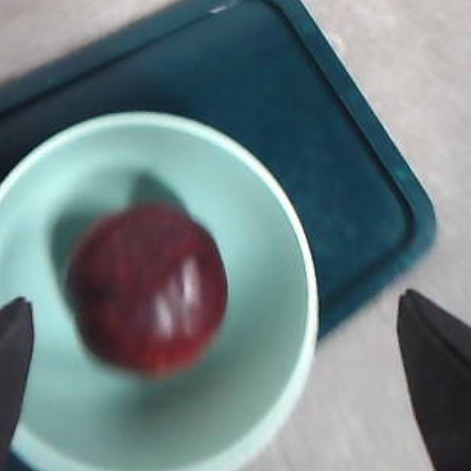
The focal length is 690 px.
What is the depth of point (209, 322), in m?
0.245
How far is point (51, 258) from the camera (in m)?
0.280
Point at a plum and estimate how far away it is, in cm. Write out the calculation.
Location: (148, 289)
Endpoints: (123, 211), (175, 370)
Size in the image = sqrt((175 - 123)**2 + (370 - 211)**2) = 167 px
Real size ~ 5.9 cm
Depth = focal length * real size / size in the image = 690 * 5.9 / 167 = 24.4 cm
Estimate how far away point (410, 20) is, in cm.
37.3
